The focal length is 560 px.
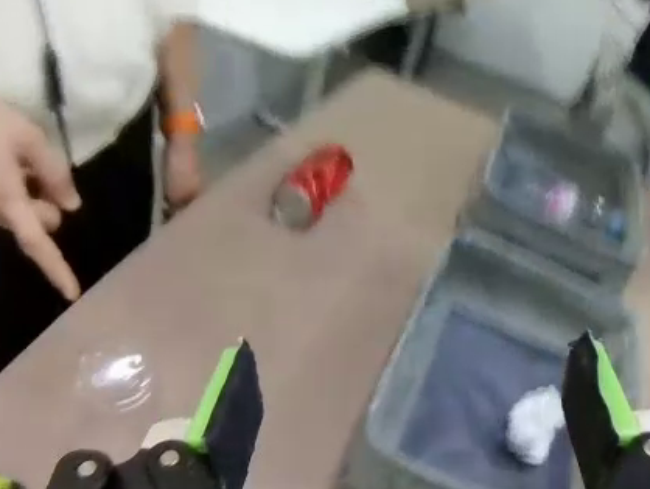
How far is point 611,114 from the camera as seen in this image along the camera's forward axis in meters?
1.550

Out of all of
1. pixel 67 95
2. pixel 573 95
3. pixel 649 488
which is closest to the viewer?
pixel 649 488

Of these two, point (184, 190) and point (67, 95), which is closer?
point (67, 95)

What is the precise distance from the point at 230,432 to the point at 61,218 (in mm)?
584

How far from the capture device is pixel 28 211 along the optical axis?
375mm

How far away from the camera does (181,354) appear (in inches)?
19.03

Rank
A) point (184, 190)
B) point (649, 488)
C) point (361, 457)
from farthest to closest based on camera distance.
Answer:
1. point (184, 190)
2. point (361, 457)
3. point (649, 488)

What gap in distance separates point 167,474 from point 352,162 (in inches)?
24.33

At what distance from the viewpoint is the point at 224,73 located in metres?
2.206

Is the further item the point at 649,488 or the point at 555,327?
the point at 555,327

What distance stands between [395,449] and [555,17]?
3204 mm

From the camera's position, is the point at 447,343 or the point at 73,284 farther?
the point at 447,343

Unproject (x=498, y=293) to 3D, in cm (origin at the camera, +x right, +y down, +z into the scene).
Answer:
(18.2, 5.3, 57.6)

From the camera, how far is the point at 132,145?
26.49 inches

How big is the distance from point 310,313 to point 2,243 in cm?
34.3

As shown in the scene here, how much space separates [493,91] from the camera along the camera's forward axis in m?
3.132

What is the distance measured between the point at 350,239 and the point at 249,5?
0.782m

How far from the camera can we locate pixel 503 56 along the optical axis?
3.218m

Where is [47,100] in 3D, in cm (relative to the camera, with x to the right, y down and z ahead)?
(-25.9, -12.7, 46.6)

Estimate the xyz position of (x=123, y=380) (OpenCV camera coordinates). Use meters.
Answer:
(-0.170, 0.115, 0.446)

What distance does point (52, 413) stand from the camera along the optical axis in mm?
413

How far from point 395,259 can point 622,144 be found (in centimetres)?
123.4

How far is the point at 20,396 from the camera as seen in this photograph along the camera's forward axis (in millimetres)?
417
